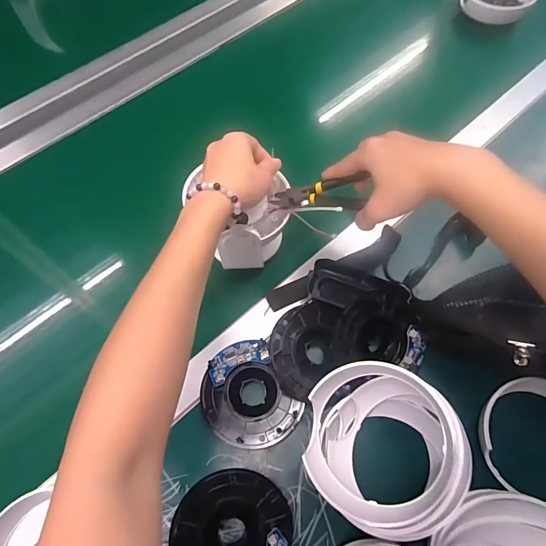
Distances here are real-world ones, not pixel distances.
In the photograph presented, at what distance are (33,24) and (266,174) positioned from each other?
0.787m

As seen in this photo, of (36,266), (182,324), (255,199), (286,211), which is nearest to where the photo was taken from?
(182,324)

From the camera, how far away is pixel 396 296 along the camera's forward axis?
0.390 m

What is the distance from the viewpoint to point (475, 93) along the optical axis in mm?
1289

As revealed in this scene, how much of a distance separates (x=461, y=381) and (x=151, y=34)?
0.755 meters

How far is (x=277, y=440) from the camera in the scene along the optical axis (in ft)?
1.149

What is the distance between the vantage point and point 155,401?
220 mm

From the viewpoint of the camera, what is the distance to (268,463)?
34.4cm

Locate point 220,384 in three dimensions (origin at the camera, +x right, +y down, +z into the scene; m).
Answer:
(-0.052, 0.111, 0.359)

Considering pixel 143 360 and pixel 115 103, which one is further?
pixel 115 103

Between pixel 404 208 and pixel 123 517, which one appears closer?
pixel 123 517

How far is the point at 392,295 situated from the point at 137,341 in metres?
0.266

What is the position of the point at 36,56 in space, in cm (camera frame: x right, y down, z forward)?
(-51.2, -46.5, 82.9)

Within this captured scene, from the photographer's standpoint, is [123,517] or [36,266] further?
[36,266]

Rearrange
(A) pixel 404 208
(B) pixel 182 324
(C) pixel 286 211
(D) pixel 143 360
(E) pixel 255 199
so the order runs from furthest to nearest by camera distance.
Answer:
(C) pixel 286 211, (E) pixel 255 199, (A) pixel 404 208, (B) pixel 182 324, (D) pixel 143 360

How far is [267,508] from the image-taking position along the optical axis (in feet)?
1.034

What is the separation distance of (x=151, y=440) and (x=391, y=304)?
0.268m

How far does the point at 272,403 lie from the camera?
362 mm

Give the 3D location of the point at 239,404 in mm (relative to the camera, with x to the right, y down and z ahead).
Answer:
(-34, 134, 362)

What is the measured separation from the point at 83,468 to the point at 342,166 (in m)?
0.310

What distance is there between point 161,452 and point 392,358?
250 millimetres

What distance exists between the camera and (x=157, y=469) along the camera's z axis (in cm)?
22.1

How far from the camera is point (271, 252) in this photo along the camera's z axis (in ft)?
1.507
